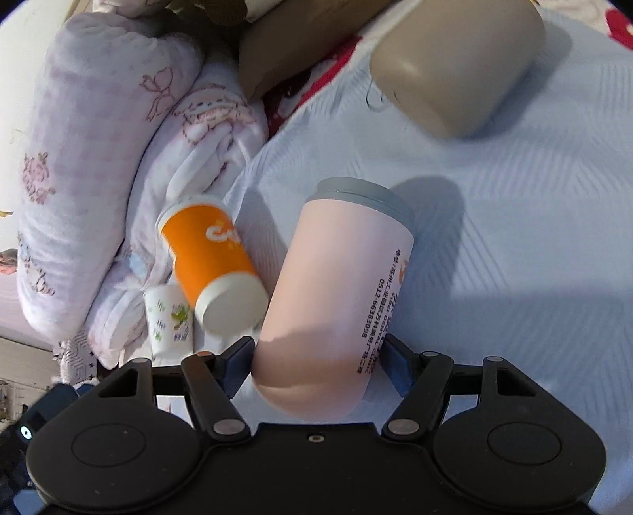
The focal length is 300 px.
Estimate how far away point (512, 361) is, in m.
0.11
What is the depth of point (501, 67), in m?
0.10
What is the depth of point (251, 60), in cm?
30.6
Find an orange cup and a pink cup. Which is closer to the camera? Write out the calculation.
Orange cup: at (214, 270), depth ≈ 21.9 cm
Pink cup: at (339, 283), depth ≈ 11.4 cm
Depths: 11.4 < 21.9
Closer: pink cup
